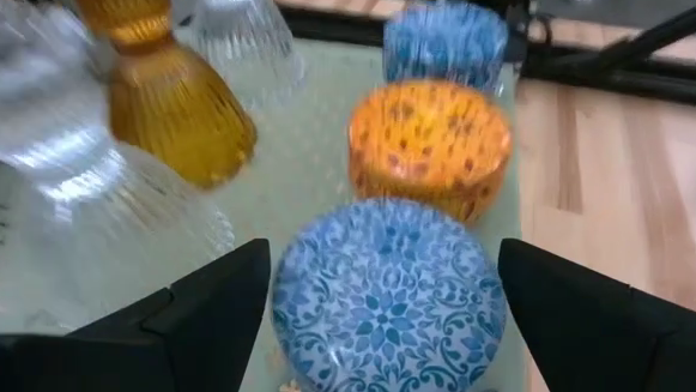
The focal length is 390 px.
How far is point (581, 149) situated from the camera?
0.433 meters

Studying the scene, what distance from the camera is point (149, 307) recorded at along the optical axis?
0.221 ft

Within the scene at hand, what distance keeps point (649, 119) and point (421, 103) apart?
46.1 centimetres

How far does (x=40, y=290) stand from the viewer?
0.470ft

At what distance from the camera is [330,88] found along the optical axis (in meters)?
0.246

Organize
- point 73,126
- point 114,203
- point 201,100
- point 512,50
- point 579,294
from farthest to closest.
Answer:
point 512,50 > point 201,100 > point 114,203 > point 73,126 > point 579,294

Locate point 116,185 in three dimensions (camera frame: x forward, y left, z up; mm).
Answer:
(133, 79, 4)

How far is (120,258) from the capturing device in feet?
0.491

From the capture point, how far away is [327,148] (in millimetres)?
204

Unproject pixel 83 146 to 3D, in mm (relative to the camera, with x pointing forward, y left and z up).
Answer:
(114, 78, 14)

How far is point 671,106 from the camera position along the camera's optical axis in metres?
0.487

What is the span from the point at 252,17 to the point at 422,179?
0.144 metres

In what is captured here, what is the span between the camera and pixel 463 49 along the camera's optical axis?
20.0 cm

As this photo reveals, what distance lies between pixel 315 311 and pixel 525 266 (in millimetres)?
51

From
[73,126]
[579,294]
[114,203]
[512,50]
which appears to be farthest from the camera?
[512,50]

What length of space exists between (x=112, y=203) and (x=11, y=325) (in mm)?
53

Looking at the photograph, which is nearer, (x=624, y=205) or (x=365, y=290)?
(x=365, y=290)

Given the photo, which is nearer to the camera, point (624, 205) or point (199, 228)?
point (199, 228)

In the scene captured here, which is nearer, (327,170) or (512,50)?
(327,170)

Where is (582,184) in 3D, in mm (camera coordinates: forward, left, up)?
(397, -244, 12)

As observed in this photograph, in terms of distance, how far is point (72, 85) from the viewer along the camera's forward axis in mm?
102

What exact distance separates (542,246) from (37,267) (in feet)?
1.152

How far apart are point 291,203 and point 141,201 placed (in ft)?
0.196
